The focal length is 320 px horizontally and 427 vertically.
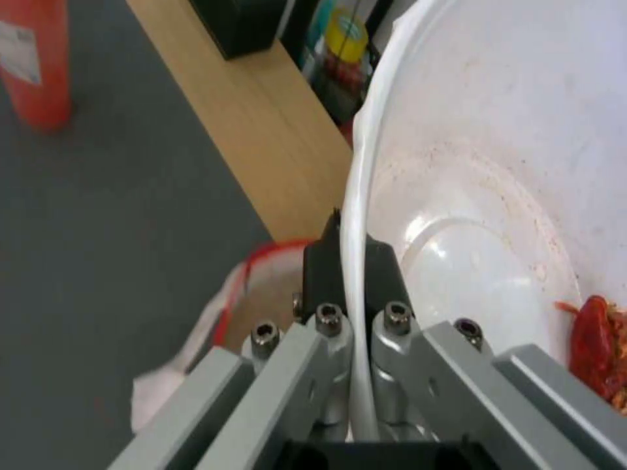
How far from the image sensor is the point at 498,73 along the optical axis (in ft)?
0.57

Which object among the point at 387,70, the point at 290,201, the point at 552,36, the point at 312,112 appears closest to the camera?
the point at 387,70

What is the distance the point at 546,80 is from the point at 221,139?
0.46 m

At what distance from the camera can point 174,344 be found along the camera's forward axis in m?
0.39

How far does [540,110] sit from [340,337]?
168 millimetres

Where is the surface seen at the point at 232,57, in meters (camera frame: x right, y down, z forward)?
(-0.158, -0.257, 0.612)

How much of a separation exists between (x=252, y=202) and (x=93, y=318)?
247mm

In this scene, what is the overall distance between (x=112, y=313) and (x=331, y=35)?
0.75m

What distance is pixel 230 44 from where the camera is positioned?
0.59m

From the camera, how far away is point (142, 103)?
0.48 metres

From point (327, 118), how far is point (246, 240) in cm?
31.4

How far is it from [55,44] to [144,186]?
15.4 centimetres

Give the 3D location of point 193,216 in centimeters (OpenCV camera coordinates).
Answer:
(-17.5, -2.0, 46.3)

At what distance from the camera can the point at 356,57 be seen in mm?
895

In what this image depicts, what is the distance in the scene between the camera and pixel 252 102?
599 millimetres

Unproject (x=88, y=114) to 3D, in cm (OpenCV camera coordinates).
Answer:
(-31.4, -12.6, 43.9)

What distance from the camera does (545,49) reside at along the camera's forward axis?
166mm

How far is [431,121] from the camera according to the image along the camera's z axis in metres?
0.18

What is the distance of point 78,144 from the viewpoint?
42.0 centimetres

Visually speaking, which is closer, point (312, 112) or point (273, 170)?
point (273, 170)

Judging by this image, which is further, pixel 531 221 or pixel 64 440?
pixel 64 440

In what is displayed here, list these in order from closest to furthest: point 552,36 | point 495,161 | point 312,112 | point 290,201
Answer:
point 552,36 → point 495,161 → point 290,201 → point 312,112

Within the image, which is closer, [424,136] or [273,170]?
[424,136]
